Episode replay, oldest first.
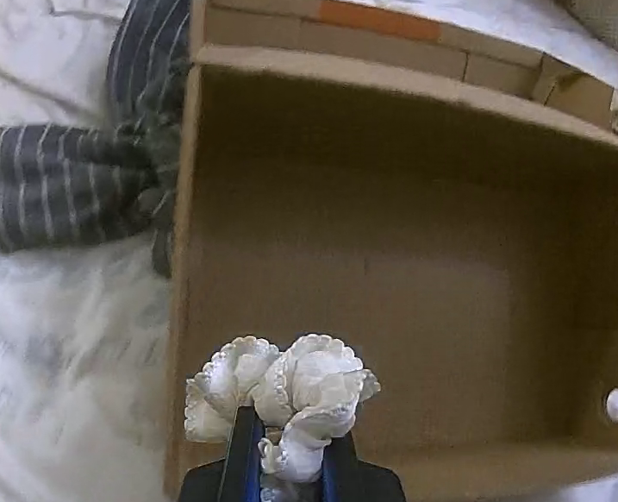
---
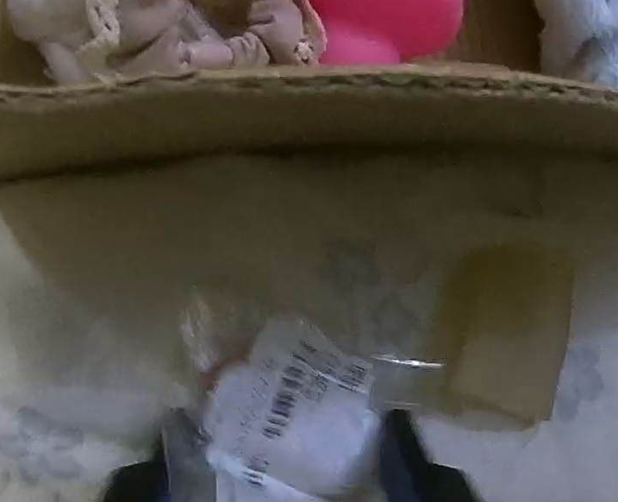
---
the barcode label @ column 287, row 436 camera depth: 10.9 cm
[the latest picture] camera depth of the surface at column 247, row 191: 13.3 cm
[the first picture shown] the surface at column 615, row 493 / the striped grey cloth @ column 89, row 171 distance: 43.9 cm
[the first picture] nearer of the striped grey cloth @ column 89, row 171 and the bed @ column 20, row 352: The bed
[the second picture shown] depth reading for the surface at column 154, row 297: 12.3 cm
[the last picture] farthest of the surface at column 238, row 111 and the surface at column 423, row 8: The surface at column 423, row 8
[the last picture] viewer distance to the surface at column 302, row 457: 10.9 cm
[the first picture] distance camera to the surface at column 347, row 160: 32.1 cm
